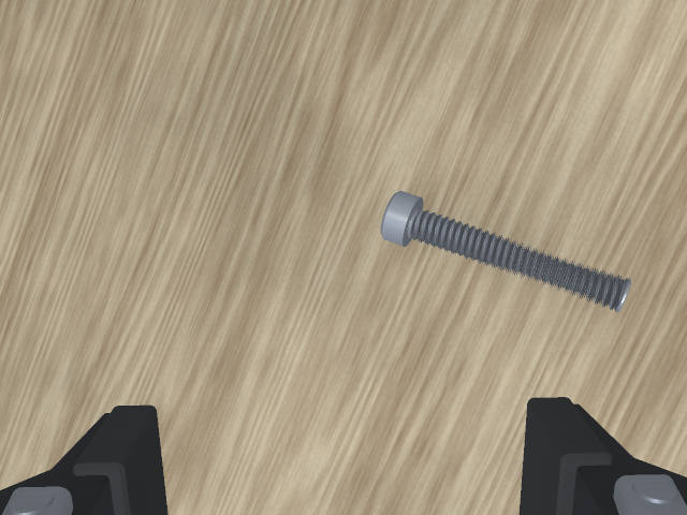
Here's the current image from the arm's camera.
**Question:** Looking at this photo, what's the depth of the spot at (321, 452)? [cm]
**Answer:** 16.0 cm.

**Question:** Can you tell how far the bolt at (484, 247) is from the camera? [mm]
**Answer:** 138 mm.

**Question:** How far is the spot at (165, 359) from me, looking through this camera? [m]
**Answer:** 0.175 m.

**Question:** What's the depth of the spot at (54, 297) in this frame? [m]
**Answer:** 0.188 m.

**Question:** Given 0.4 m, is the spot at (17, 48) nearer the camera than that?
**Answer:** Yes.

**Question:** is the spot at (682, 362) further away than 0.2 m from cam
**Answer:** No.

